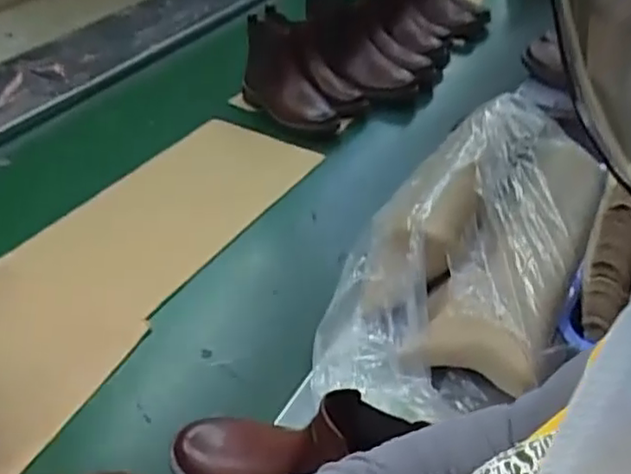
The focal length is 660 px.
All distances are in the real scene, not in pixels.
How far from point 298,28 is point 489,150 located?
643mm

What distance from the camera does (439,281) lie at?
2.668 feet

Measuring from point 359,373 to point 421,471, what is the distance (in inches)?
14.62

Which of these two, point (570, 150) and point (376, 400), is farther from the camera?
point (570, 150)

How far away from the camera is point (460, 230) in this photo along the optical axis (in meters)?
0.78

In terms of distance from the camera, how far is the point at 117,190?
113.7 cm

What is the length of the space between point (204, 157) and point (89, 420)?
0.63m

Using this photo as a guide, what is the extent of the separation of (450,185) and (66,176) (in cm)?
93.0

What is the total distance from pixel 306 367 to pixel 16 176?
2.440 feet

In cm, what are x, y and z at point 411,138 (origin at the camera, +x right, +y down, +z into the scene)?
(20.0, -20.6, 138.7)

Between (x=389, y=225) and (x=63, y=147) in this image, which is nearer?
(x=389, y=225)

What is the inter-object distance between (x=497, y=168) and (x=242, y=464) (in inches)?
19.69

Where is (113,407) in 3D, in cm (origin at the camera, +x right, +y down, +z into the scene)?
(-23.3, 19.7, 76.4)

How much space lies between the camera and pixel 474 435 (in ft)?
1.29

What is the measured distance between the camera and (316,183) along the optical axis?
1.20 meters

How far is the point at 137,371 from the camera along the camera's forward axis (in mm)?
800

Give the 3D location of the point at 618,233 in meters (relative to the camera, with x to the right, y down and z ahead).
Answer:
(0.286, -0.003, 0.626)

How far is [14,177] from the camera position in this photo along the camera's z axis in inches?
50.06

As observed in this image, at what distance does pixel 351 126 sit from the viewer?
1299mm

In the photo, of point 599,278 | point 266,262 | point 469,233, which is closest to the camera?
point 599,278

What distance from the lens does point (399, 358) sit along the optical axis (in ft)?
2.46

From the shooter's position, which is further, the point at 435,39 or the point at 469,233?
the point at 435,39

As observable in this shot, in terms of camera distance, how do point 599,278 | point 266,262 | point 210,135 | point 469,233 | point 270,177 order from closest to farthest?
point 599,278 < point 469,233 < point 266,262 < point 210,135 < point 270,177
